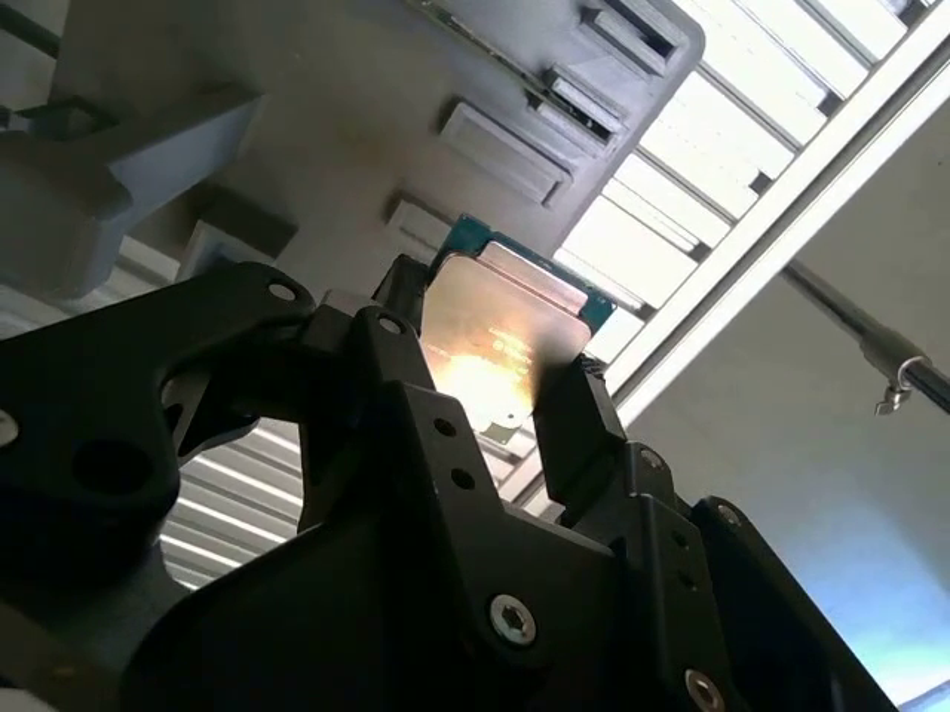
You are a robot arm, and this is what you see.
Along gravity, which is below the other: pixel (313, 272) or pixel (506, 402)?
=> pixel (313, 272)
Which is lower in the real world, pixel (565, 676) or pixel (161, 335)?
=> pixel (161, 335)
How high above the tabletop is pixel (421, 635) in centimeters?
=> 22.7
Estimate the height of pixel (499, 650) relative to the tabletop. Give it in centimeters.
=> 23.2
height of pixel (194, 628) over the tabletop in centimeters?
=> 23.1
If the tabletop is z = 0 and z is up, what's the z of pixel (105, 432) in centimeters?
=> 21.3
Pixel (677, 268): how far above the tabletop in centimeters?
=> 0.0
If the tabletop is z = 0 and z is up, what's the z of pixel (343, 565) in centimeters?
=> 21.9
